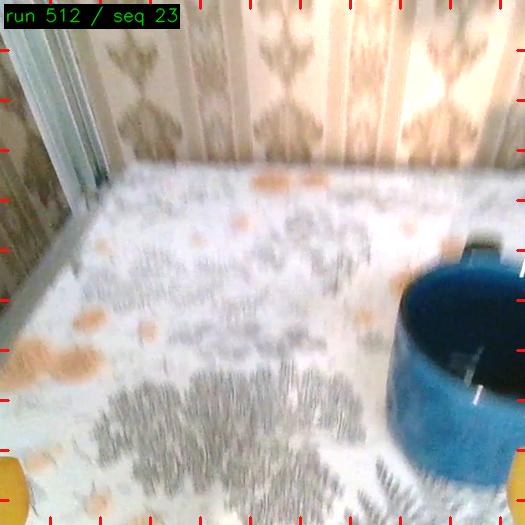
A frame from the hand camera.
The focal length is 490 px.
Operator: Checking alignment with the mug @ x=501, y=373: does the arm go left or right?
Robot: Right
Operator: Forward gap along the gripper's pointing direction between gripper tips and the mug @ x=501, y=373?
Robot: About 14.6 centimetres
